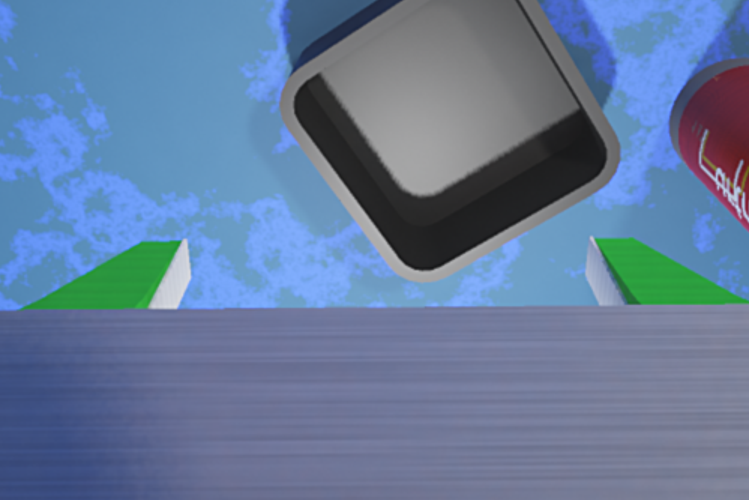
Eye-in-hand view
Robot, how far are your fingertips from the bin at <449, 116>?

Approx. 25.9 centimeters.

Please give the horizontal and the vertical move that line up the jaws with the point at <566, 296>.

10.2 centimeters to the right, 16.8 centimeters down.

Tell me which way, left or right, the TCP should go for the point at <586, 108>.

Right.

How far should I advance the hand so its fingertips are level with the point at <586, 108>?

Approx. 20.0 centimeters.

